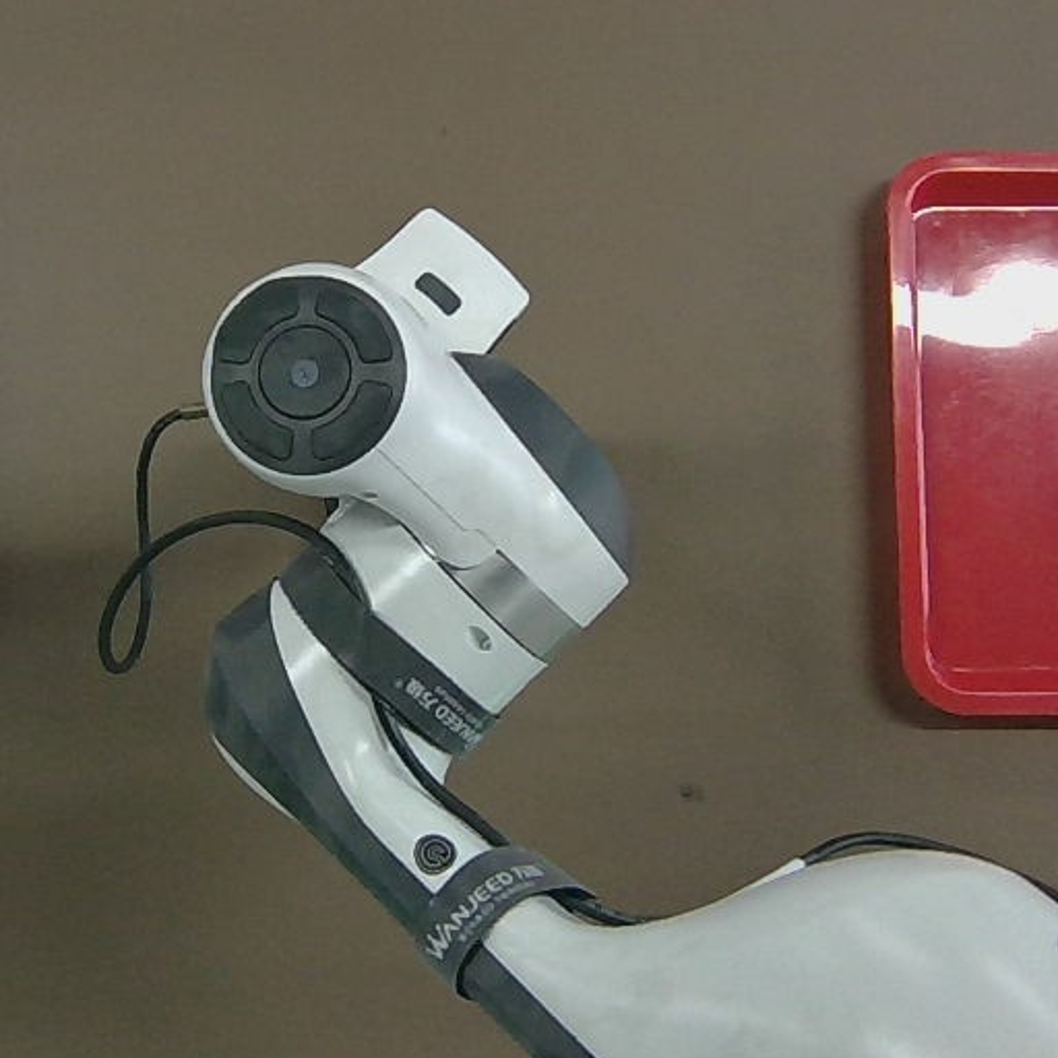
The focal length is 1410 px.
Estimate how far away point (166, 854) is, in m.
0.83
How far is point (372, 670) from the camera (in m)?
0.51
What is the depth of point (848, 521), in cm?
85.2
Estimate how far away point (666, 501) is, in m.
0.85
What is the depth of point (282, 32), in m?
0.89
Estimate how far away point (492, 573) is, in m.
0.51
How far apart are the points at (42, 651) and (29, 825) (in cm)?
10.1
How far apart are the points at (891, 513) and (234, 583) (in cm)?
39.5
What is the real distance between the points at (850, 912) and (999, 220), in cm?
59.5
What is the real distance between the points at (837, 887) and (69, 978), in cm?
55.7
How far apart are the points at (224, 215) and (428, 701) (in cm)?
45.1
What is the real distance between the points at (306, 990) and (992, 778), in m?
0.42
